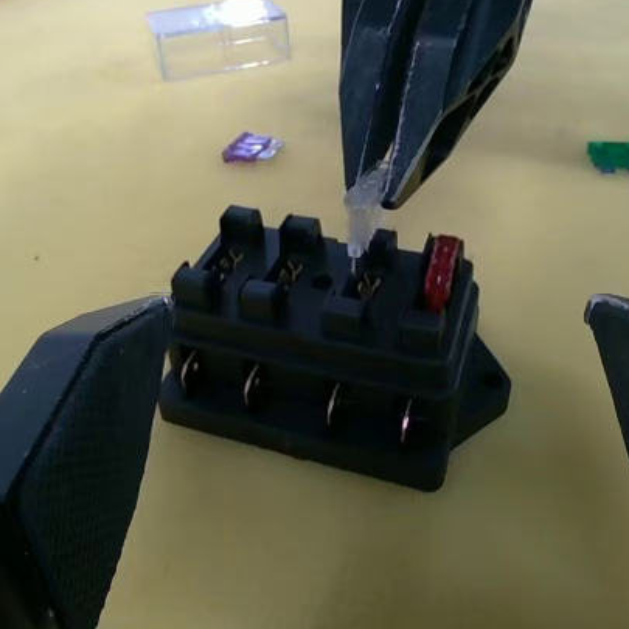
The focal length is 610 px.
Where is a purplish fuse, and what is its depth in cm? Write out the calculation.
Pixel: (249, 148)
Endpoints: (225, 147), (281, 147)
Apparent size = 281 - 225 = 56 px
Physical size ≈ 2.2 cm
Distance = focal length × physical size / apparent size = 610 × 2.2 / 56 = 24.0 cm
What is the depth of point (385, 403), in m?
0.12
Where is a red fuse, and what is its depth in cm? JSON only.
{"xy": [443, 269], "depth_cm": 12.2}
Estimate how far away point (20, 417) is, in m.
0.06
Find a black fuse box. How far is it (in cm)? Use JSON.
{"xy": [333, 348], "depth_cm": 12.3}
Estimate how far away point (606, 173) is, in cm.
21.2
